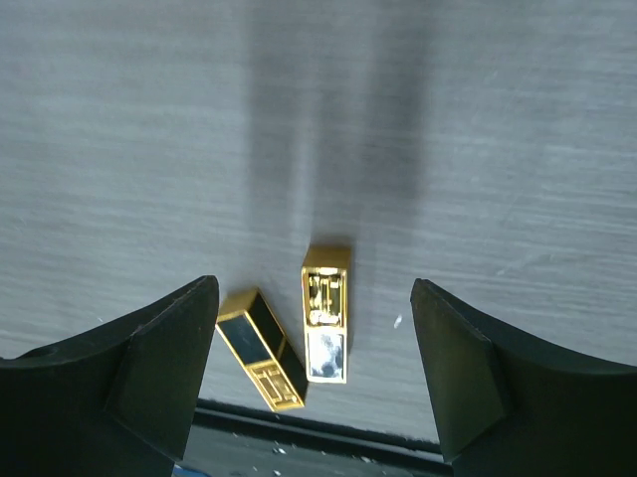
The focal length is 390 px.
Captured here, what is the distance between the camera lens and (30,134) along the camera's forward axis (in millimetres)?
203

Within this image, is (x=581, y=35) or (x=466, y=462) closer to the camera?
(x=466, y=462)

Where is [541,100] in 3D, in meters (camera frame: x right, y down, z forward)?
(0.091, -0.056, 0.159)

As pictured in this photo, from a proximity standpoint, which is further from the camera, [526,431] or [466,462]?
[466,462]

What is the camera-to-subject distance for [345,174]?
7.32 inches

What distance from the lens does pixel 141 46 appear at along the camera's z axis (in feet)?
0.570

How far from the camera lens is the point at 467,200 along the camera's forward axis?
7.18 inches

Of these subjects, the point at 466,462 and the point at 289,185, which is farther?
the point at 289,185

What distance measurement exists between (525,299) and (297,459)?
0.659ft

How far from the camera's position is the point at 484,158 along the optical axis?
0.566 feet

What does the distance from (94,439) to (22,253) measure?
0.225 m

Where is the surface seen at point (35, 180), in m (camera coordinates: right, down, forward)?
(-0.159, -0.032, 0.215)

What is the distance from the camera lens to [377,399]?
0.250 m

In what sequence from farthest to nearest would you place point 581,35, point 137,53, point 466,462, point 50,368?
1. point 137,53
2. point 581,35
3. point 466,462
4. point 50,368

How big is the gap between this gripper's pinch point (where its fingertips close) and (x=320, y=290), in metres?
0.042

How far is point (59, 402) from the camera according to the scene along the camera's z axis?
6.0cm

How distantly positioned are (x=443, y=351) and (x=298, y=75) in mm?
127

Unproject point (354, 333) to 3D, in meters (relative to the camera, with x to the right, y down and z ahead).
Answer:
(0.020, 0.056, 0.228)

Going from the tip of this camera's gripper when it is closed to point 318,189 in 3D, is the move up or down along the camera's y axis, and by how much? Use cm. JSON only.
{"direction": "up", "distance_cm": 4.2}

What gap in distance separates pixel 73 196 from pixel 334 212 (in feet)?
0.483

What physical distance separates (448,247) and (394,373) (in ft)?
0.298

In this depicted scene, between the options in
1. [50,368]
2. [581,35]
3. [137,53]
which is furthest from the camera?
[137,53]

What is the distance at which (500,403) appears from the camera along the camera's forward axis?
0.077 meters

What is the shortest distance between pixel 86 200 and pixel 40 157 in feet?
0.103

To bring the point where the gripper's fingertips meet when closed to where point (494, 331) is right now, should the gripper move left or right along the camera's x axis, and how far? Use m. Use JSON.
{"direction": "right", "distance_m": 0.044}

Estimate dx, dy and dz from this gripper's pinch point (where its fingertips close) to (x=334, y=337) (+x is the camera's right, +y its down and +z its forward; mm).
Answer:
(11, 34, 53)

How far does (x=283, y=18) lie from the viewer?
0.525ft
